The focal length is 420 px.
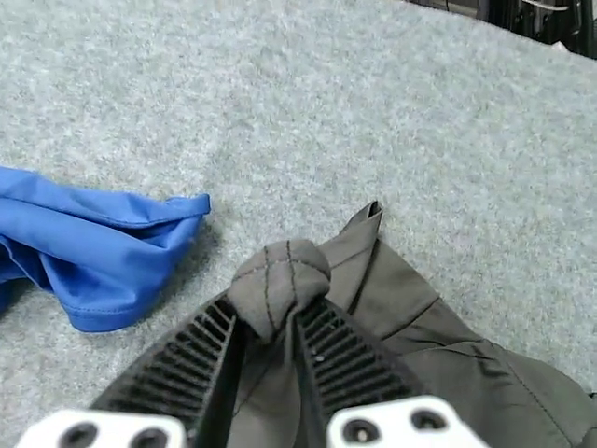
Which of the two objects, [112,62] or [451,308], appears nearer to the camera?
[451,308]

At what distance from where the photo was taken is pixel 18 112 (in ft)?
1.076

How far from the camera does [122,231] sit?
25.9 centimetres

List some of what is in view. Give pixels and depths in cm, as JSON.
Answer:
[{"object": "blue shirt", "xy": [93, 252], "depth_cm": 24.1}]

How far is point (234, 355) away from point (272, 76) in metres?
0.290

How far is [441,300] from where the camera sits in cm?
27.9

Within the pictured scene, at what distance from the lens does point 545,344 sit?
0.915 ft

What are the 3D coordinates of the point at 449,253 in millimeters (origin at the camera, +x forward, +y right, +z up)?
(303, 115, -25)

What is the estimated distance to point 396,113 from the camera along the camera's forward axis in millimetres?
345

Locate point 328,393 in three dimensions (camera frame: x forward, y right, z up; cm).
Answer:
(8.5, 0.8, -3.5)

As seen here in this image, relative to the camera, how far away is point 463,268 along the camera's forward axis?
29.9cm

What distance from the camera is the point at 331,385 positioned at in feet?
0.283

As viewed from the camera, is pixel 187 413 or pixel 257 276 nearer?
pixel 187 413

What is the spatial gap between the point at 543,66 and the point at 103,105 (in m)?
0.370

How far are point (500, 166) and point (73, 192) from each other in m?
0.305

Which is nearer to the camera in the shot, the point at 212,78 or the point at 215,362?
the point at 215,362

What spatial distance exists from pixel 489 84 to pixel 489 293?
18.0 cm

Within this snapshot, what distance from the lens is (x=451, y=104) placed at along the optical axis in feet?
1.149
